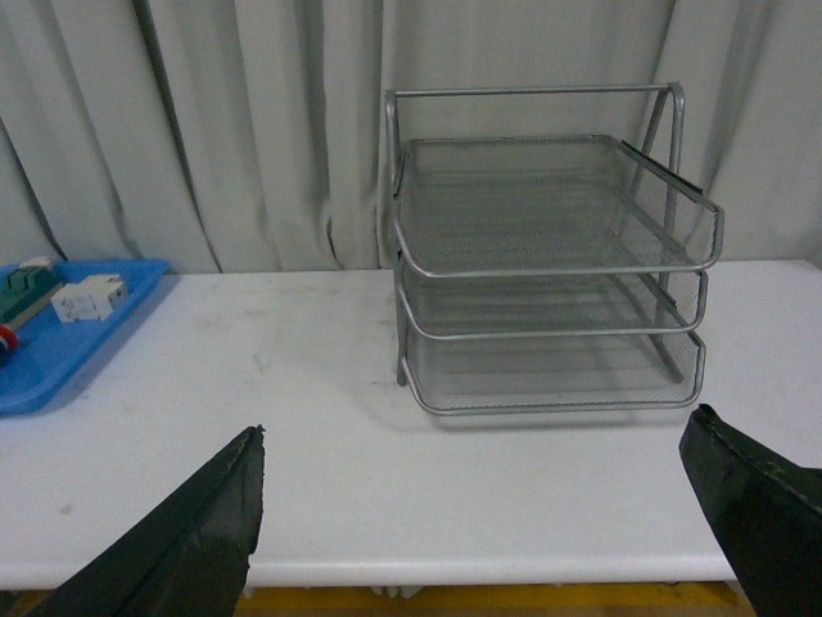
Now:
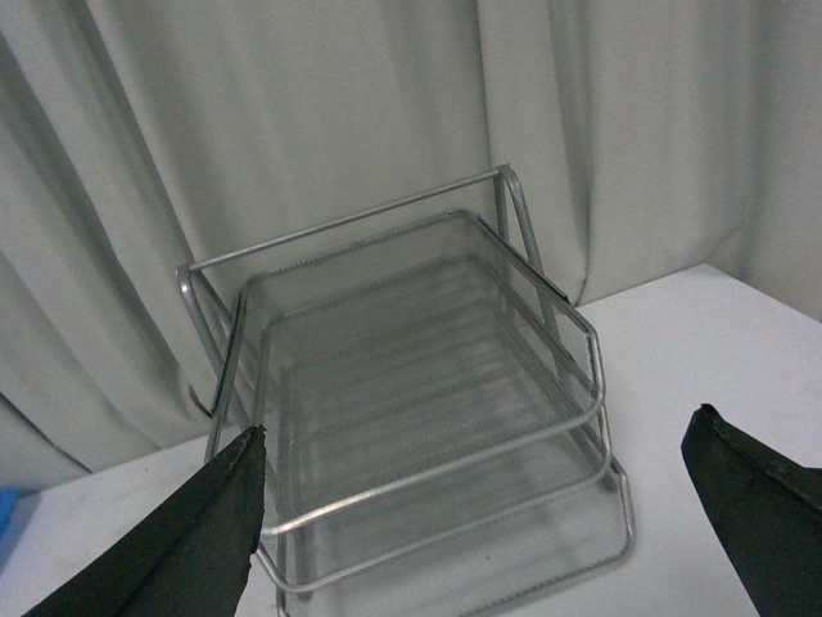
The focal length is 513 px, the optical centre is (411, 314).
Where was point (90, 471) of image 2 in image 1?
[222, 271]
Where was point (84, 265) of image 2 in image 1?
[294, 79]
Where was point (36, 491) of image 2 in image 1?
[177, 273]
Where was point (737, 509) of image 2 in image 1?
on the gripper
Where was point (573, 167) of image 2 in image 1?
[718, 123]
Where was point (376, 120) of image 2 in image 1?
[566, 26]
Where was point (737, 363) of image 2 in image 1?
[818, 330]
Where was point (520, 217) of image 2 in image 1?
[673, 132]
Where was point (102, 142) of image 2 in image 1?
out of view
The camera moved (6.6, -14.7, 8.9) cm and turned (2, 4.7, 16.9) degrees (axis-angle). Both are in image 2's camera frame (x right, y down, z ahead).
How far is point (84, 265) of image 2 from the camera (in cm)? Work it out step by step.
In image 1: (294, 79)
Lens distortion: small
Corrected for the turn = (294, 79) rotated by (-2, -4.7, -16.9) degrees = (189, 145)
Shift in y = 145 − 265 = -120 px
Pixels from centre = 145 − 314 = -169 px
Depth = (focal length × move down − pixels from centre × move ahead) ÷ shift = (513 × (-14.7) − (-169) × 8.9) ÷ (-120) = (-7541.1 − (-1504.1)) ÷ (-120) = -6037 ÷ (-120) = 50.3 cm
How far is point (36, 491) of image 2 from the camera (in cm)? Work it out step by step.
In image 1: (177, 273)
Lens distortion: small
Corrected for the turn = (177, 273) rotated by (-2, -4.7, -16.9) degrees = (125, 368)
Shift in y = 368 − 491 = -123 px
Pixels from centre = 368 − 314 = 54 px
Depth = (focal length × move down − pixels from centre × move ahead) ÷ shift = (513 × (-14.7) − 54 × 8.9) ÷ (-123) = (-7541.1 − 480.6) ÷ (-123) = -8021.7 ÷ (-123) = 65.2 cm
